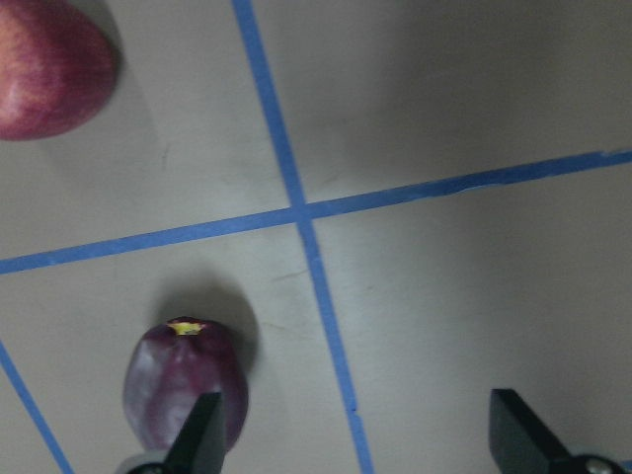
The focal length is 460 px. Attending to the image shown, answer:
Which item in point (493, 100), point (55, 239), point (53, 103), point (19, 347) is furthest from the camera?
point (19, 347)

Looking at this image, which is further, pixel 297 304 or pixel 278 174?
pixel 297 304

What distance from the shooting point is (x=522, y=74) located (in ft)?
0.79

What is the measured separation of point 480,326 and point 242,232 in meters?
0.17

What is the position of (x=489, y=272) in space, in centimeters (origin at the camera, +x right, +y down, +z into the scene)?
(10.6, 2.1, 28.5)

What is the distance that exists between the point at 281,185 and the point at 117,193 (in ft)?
0.33

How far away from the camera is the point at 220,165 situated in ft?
0.89

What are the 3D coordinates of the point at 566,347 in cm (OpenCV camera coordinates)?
(16.3, 7.1, 30.2)

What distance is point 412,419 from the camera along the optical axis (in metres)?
0.33

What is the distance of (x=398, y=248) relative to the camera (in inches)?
11.13

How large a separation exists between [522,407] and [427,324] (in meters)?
0.17

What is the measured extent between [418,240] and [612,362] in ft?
0.53

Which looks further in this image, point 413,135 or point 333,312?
point 333,312

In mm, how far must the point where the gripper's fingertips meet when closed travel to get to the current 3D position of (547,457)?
66

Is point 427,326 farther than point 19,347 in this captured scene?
No

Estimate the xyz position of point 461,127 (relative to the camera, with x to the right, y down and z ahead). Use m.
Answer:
(0.079, -0.062, 0.254)

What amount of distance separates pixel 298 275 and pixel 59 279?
0.16m

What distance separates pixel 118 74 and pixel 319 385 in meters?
0.24

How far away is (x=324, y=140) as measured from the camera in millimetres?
261

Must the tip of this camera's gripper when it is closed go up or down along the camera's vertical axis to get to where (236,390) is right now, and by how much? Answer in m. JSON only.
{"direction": "down", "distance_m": 0.033}

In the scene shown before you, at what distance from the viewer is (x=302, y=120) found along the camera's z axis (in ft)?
0.84

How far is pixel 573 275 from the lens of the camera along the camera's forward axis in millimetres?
282

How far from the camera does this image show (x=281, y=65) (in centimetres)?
24.7

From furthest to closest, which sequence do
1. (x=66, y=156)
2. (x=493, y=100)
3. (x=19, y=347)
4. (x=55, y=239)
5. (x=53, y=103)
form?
(x=19, y=347), (x=55, y=239), (x=66, y=156), (x=493, y=100), (x=53, y=103)

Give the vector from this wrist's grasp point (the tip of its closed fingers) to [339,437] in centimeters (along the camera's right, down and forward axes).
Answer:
(0.3, 9.1, 18.1)

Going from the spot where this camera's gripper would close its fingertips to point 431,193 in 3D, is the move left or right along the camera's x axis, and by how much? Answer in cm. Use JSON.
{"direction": "right", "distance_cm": 5.3}

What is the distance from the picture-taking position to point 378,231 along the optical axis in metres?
0.28
